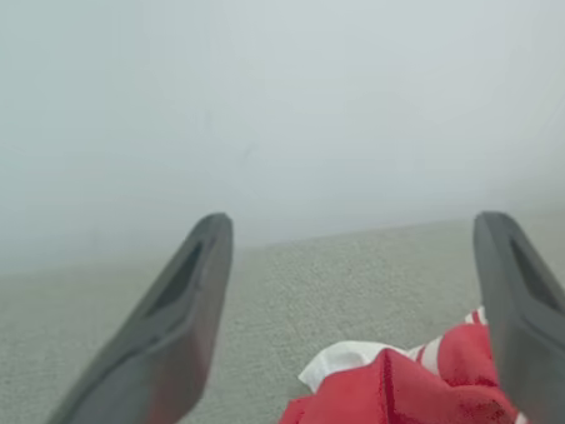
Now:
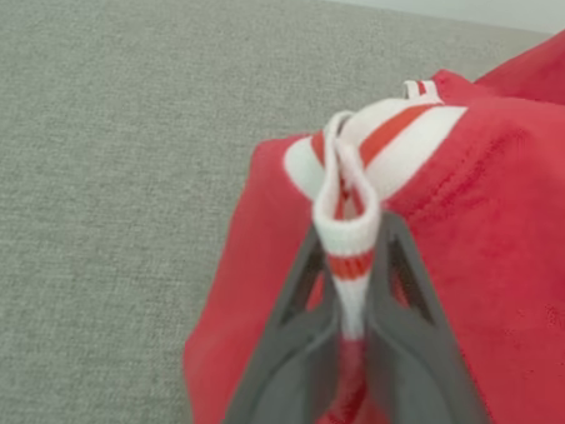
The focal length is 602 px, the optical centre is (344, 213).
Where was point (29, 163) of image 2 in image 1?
out of view
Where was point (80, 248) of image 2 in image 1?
out of view
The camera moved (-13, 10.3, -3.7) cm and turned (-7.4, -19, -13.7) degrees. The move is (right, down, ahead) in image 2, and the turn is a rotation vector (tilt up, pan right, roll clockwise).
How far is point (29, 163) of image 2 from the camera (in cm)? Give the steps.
Match in image 1: out of view, so can't triangulate
Depth ≈ 21.0 cm
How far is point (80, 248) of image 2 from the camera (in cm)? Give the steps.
Match in image 1: out of view, so can't triangulate
Depth ≈ 18.6 cm
